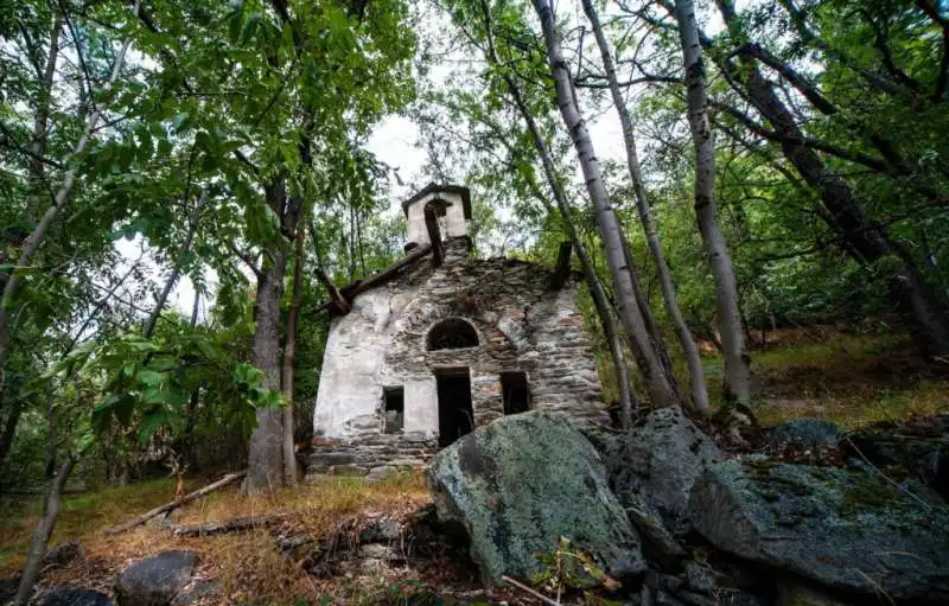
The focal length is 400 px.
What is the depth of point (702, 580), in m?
2.435
